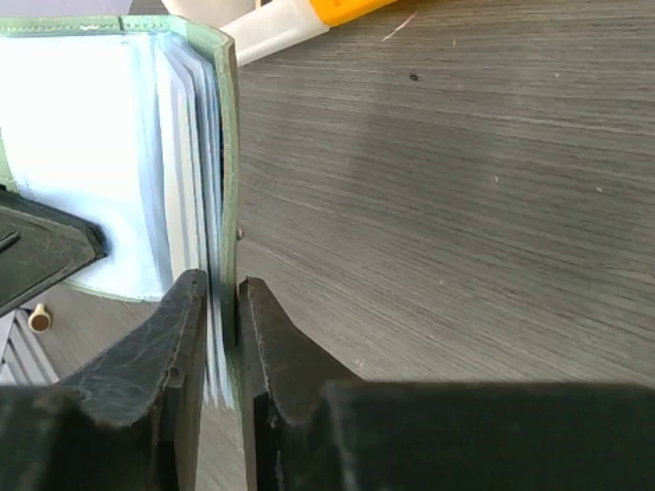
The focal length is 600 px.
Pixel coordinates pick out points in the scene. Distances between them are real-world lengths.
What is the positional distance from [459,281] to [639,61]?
11.2 centimetres

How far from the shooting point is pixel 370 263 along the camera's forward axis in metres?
0.326

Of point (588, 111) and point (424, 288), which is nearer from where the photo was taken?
point (588, 111)

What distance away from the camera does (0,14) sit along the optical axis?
0.620 metres

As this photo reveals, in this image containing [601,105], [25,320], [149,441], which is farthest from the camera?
[25,320]

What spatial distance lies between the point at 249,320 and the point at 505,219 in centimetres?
19.0

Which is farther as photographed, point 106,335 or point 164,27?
point 106,335

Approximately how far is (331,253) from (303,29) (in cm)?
13.2

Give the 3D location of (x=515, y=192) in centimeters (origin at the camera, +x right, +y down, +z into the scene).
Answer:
(8.0, -2.3, 27.4)

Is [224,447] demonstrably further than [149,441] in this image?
Yes

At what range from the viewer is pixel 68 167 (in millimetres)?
199

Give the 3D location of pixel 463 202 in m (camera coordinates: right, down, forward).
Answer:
(0.062, -0.020, 0.291)

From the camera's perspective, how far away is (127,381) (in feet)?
0.253

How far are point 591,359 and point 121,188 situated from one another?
18.3cm

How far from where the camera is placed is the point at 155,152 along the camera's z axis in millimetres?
185

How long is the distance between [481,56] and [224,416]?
0.265 meters

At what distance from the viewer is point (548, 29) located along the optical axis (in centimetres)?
27.5

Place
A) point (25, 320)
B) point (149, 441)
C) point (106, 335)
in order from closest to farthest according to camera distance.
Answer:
point (149, 441), point (106, 335), point (25, 320)

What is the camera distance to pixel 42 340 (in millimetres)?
662

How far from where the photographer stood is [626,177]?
0.799ft

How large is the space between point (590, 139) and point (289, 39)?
185 millimetres

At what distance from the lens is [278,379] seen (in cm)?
8.2

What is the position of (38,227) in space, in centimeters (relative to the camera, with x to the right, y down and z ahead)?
(-10.5, -0.6, 20.6)
